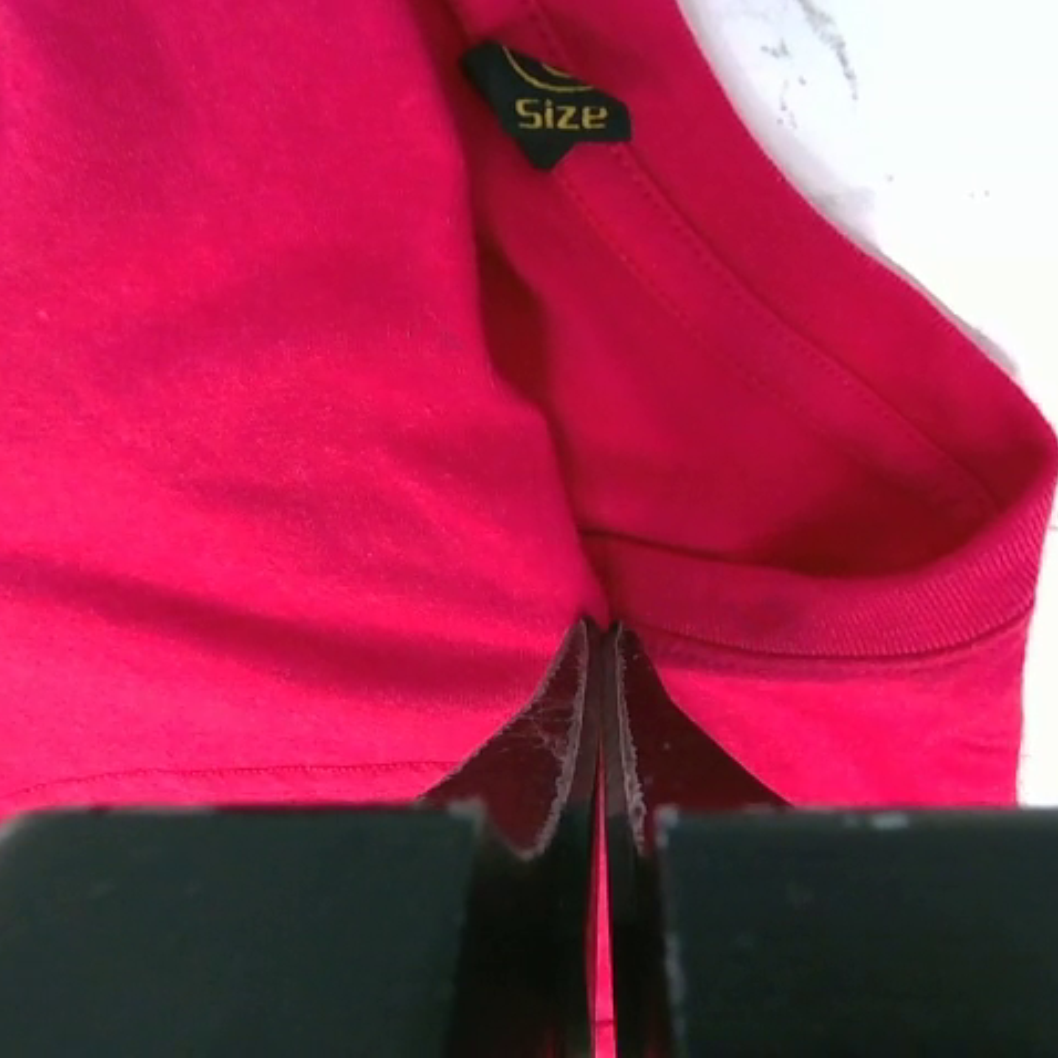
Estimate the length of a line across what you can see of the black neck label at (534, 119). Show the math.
True size ≈ 1.0 cm
Opposite edges: (520, 149), (559, 72)
Size in the image = √((559 - 520)² + (149 - 72)²) = 86 px
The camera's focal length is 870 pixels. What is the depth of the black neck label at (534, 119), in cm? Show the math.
Distance from the camera = focal length · true size / size in the image = 870 · 1.0 / 86 = 10.1 cm
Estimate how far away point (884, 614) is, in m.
0.141
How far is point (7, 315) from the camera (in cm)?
13.2
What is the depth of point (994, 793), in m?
0.162
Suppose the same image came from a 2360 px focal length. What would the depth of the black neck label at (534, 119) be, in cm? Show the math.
Distance from the camera = focal length · true size / size in the image = 2360 · 1.0 / 86 = 27.4 cm
